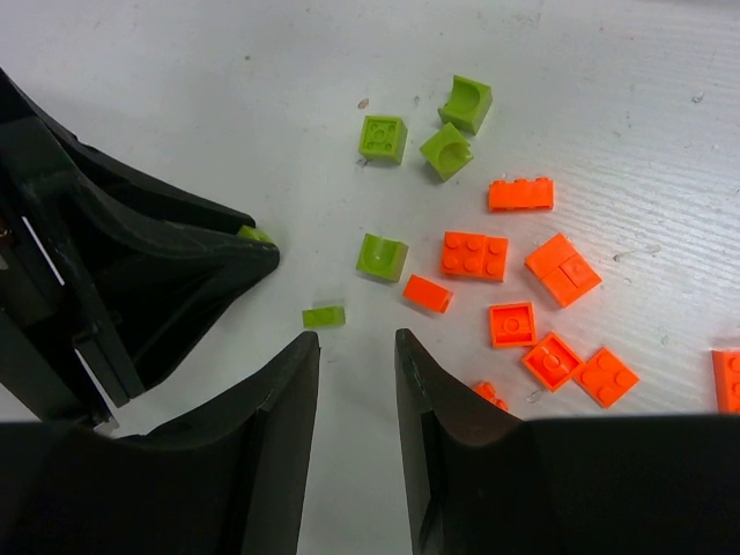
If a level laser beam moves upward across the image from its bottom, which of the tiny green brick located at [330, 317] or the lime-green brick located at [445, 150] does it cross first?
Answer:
The tiny green brick.
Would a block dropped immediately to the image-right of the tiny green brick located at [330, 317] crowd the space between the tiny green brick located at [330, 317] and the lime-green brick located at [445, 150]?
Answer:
Yes.
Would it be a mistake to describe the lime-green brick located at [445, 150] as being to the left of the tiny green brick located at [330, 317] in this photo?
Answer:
Yes.
